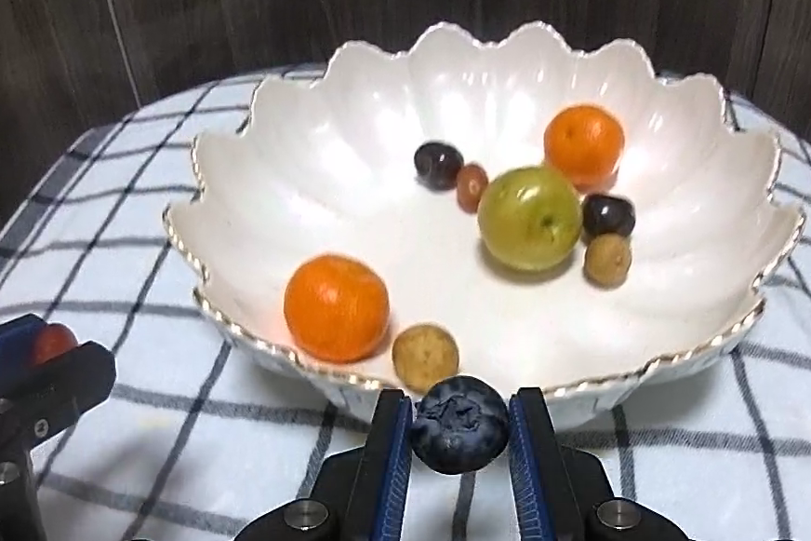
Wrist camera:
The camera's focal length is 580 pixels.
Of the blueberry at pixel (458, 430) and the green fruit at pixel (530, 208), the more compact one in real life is the blueberry.
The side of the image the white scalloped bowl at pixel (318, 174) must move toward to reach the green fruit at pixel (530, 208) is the right.
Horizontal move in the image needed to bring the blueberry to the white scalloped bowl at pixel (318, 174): left.
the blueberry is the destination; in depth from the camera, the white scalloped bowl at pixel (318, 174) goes closer
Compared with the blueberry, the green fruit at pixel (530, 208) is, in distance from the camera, farther.
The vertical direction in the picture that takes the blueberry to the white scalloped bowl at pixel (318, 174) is up.
